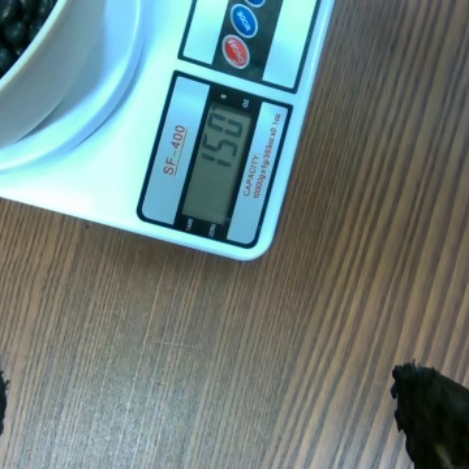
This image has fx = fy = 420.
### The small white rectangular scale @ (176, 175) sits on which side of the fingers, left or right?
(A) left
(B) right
(A)

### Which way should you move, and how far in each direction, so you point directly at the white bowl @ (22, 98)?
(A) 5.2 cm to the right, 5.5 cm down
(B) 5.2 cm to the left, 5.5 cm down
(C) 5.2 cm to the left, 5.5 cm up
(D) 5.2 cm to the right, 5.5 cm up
(C)

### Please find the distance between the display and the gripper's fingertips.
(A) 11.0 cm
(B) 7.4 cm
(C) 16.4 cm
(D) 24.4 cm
(A)

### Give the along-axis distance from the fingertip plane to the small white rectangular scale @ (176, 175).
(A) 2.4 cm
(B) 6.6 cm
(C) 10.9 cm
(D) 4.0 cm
(C)

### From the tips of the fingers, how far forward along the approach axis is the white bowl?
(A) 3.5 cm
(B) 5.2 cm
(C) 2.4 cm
(B)

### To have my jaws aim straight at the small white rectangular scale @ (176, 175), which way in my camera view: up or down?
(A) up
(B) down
(A)

